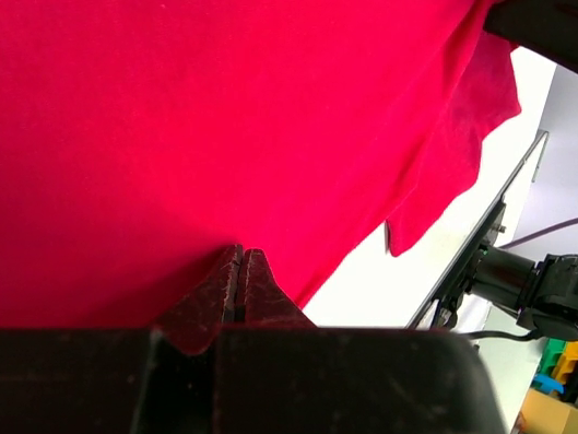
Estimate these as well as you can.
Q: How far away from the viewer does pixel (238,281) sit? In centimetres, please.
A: 11.6 centimetres.
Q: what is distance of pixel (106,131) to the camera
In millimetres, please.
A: 94 millimetres.
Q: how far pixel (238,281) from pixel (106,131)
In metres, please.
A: 0.051 metres.
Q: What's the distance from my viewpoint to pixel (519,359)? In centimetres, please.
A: 238.3 centimetres.
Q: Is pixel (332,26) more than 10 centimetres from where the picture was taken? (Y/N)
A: Y.
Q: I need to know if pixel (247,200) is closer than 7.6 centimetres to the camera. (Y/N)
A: N.
